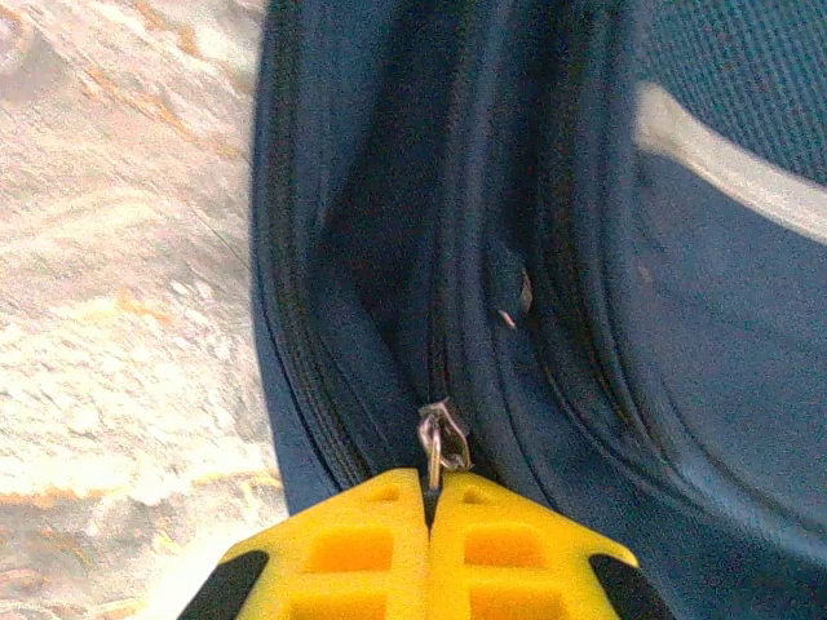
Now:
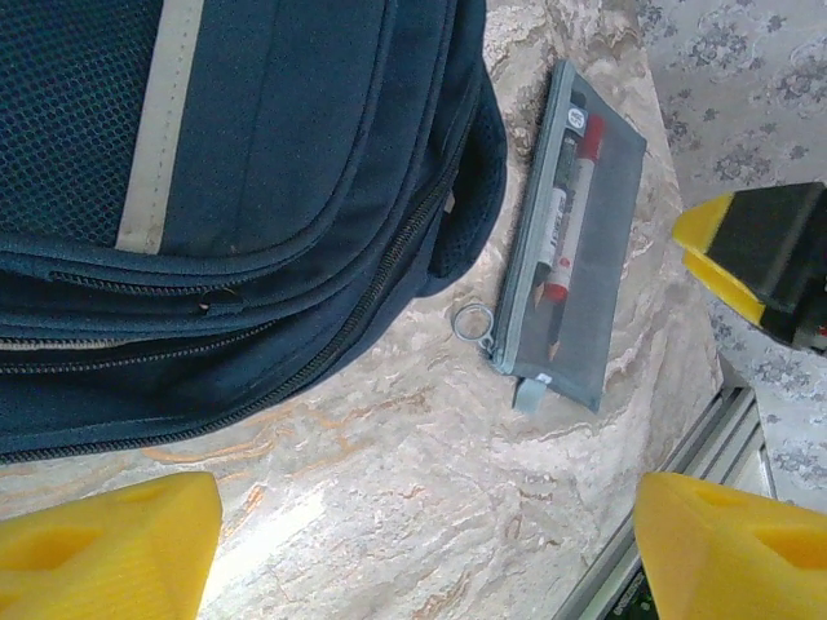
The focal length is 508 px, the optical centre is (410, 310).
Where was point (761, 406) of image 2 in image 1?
out of view
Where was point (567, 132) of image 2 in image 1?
out of view
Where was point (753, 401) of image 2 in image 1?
out of view
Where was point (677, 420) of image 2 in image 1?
out of view
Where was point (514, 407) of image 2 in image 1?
out of view
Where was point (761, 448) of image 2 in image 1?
out of view
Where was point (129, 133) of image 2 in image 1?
out of view
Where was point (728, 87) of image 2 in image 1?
out of view
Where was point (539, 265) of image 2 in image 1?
out of view
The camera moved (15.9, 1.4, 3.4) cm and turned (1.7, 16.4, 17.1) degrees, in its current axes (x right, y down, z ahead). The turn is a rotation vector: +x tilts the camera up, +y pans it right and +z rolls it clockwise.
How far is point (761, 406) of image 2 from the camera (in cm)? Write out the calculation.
Match in image 1: out of view, so can't triangulate
Depth ~ 59.7 cm
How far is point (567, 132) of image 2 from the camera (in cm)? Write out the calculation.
Match in image 1: out of view, so can't triangulate
Depth ~ 37.0 cm
